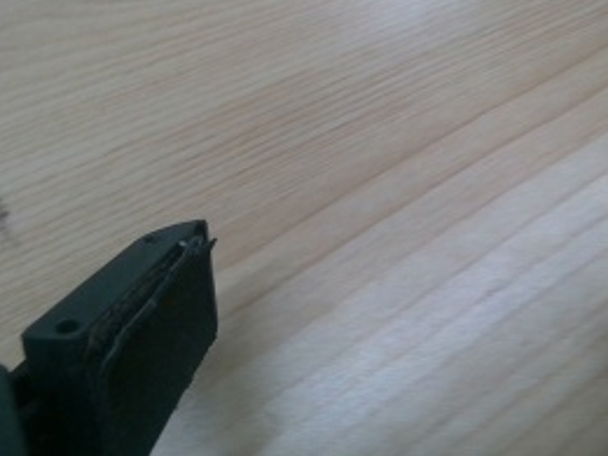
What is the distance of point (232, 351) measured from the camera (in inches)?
4.25

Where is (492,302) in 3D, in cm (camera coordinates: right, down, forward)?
(4.0, 1.6, 10.3)

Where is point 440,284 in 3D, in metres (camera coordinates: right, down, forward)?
(0.030, 0.012, 0.107)

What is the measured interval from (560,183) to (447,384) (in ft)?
0.18

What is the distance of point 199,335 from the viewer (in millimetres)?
88

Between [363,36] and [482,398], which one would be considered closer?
[482,398]

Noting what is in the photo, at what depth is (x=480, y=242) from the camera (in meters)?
0.11

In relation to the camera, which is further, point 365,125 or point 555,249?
point 365,125

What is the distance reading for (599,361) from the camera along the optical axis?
0.09 m

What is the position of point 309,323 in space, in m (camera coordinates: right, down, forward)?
(0.002, 0.020, 0.108)

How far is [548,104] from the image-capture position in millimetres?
125

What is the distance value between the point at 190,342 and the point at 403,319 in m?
0.04

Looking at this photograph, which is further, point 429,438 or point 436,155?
point 436,155

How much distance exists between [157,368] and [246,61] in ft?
0.32

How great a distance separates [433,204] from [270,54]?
0.215ft

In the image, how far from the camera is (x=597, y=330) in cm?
9.7

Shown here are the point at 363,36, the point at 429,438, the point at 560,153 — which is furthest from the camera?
the point at 363,36

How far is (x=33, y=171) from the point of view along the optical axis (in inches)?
5.39

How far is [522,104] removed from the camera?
0.412ft

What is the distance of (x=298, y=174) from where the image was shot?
0.410ft

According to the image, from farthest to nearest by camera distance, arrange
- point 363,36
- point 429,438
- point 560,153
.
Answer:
point 363,36 → point 560,153 → point 429,438

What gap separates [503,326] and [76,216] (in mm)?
101

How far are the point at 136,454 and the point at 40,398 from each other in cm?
1.5
